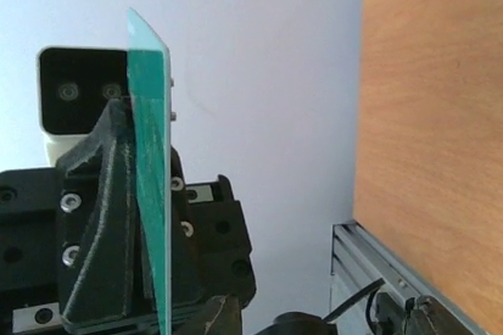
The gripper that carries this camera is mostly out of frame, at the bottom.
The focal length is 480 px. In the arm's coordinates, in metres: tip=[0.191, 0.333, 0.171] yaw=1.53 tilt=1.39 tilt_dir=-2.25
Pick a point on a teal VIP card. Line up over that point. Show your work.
Teal VIP card: at (147, 52)
Where the gripper would land: right of the image
Error right in the image ≈ -0.016 m
Error up in the image ≈ 0.060 m
Image right, in the arm's axes = (cos(yaw), sin(yaw)) = (cos(1.53), sin(1.53)) = (0.041, 0.999)
Image up, in the arm's axes = (-sin(yaw), cos(yaw)) = (-0.999, 0.041)
Move = error right · image right + error up · image up = -0.016 · (0.041, 0.999) + 0.060 · (-0.999, 0.041) = (-0.061, -0.014) m
Goal = tip + move = (0.191, 0.333) + (-0.061, -0.014) = (0.130, 0.319) m
Length of the move = √((-0.061)² + (-0.014)²) = 0.063 m
Lined up before moving (within 0.02 m)? 0.063 ≥ 0.02, so no
